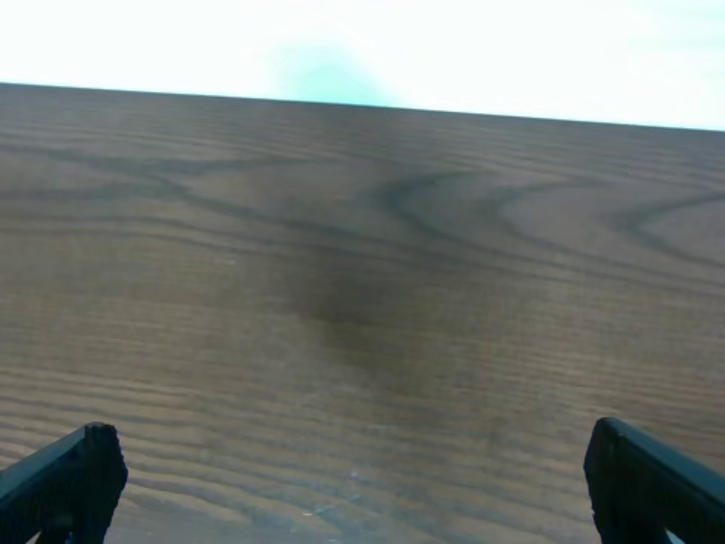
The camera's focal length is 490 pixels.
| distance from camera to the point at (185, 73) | 44.4 cm |
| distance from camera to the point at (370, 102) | 45.6 cm |
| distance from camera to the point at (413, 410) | 34.5 cm |
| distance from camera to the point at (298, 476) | 32.6 cm |
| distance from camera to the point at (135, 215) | 41.1 cm |
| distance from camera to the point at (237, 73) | 43.8 cm |
